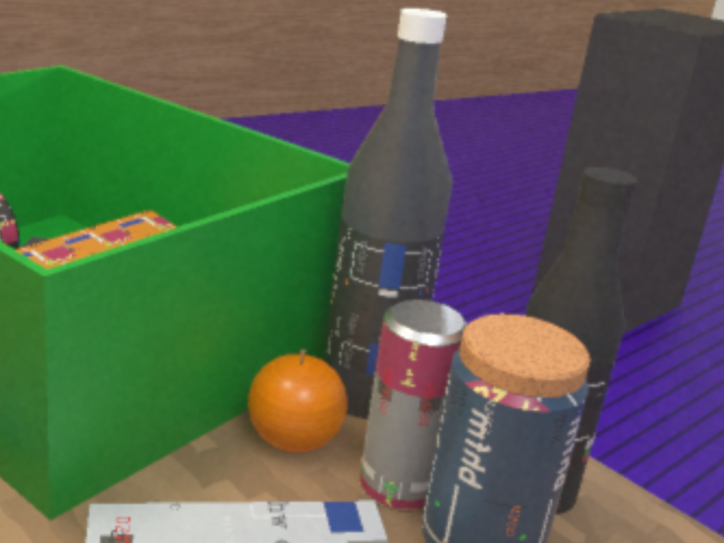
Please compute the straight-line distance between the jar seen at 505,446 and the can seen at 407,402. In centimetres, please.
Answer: 7.5
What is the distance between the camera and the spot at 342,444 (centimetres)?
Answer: 65.1
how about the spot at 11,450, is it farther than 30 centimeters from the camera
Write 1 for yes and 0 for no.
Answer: 1
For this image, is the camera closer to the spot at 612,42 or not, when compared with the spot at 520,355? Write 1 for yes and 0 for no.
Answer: 0
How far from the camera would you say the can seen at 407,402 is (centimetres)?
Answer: 55.4
